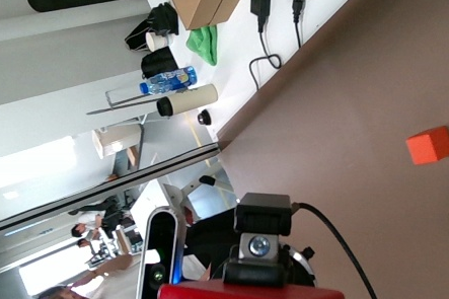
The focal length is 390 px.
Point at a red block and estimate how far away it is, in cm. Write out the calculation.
Pixel: (429, 146)
Endpoints: (425, 131), (435, 161)
Apparent size = √((435 − 425)² + (161 − 131)²) = 32 px
Real size ≈ 5.5 cm
Depth = focal length × real size / apparent size = 390 × 5.5 / 32 = 67.0 cm
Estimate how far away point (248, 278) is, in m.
0.162
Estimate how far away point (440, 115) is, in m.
0.678
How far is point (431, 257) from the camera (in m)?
0.814
